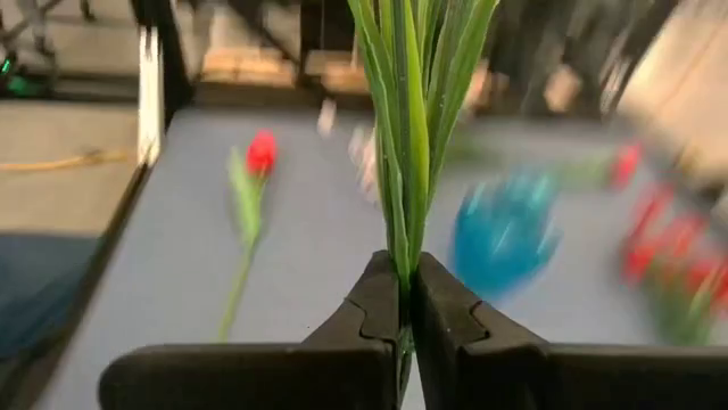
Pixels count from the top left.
Prompt: Estimate how far from the lens point (239, 81) is. Tell me briefly.
Response: 543mm.

Prompt: How far back from the lens is point (229, 147)? Tell me briefly.
Response: Roughly 470mm.

Prompt: Taking point (414, 121) as the closer one, how much farther is point (334, 81)? Answer in a sentence.
Response: Point (334, 81) is farther by 475mm.

Prompt: distance from camera to point (348, 120)? Answer in a sentence.
Response: It's about 545mm away.

Prompt: depth from camera for point (562, 238)
Tell me briefly.
Response: Somewhere near 446mm.

